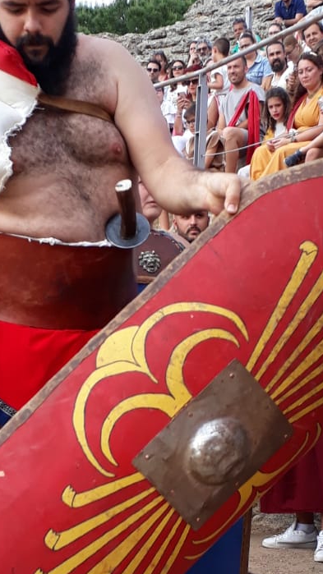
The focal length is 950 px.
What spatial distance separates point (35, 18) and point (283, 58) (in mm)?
6541

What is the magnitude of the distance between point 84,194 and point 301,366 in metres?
0.71

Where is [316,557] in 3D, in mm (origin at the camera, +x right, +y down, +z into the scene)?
(635, 1107, 3816)

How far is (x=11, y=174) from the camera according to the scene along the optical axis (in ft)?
7.43

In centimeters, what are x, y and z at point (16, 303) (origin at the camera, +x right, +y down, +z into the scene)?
(-36, 4, 234)

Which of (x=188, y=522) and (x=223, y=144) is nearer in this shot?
(x=188, y=522)

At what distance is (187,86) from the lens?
10.8 meters

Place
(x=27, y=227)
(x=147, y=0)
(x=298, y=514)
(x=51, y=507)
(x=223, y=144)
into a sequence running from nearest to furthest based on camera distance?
(x=51, y=507) < (x=27, y=227) < (x=298, y=514) < (x=223, y=144) < (x=147, y=0)

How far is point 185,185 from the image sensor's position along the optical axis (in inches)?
88.5

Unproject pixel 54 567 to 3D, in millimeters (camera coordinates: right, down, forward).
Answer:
(-212, 555, 1845)

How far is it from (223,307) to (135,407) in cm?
27

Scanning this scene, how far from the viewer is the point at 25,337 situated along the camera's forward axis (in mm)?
2328

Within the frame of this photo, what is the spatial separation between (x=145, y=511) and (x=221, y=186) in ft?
2.28

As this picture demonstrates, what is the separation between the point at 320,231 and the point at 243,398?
1.25 ft

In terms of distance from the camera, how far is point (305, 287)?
1992 millimetres

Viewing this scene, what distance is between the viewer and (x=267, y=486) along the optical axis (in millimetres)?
2161

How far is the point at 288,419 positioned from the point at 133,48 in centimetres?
2370

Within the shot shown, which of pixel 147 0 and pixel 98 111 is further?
pixel 147 0

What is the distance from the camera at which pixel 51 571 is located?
1845mm

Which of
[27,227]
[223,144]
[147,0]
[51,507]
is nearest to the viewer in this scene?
[51,507]

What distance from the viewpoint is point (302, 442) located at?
2.16 metres

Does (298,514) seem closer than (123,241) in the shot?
No

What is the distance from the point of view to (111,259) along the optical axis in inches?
94.2
